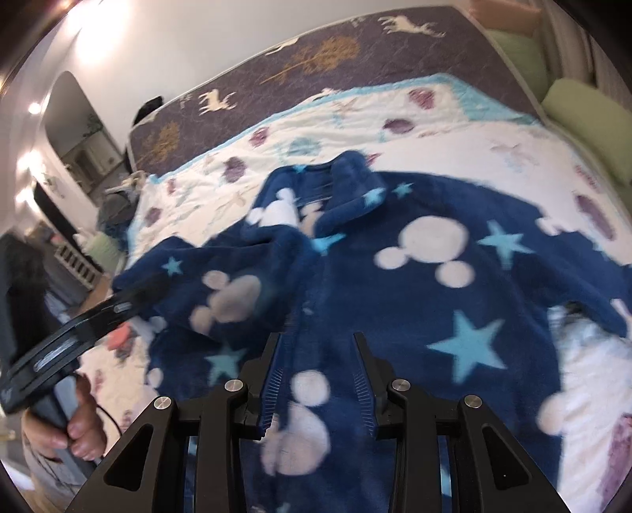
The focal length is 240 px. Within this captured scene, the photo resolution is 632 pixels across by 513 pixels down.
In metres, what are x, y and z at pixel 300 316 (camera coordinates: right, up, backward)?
(-0.014, -0.031, -0.201)

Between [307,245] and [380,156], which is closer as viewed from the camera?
[307,245]

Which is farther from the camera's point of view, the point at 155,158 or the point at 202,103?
the point at 155,158

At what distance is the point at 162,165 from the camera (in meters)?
1.009

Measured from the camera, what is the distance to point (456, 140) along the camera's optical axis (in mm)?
346

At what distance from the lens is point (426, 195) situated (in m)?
0.235

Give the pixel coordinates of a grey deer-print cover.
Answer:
(316, 59)

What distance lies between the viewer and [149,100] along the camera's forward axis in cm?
88.0

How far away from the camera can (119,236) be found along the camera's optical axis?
94.2cm

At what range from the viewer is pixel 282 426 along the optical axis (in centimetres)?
14.7

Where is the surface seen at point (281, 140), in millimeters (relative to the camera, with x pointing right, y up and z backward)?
(-115, 436, -678)

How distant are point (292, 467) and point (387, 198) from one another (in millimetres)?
271

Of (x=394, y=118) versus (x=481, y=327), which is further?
(x=394, y=118)

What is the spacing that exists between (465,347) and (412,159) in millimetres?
308

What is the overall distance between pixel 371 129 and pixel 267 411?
71.1 cm

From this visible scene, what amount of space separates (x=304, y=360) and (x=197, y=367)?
0.123 metres

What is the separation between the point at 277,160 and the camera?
0.662 metres

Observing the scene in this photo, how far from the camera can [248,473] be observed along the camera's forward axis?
130mm
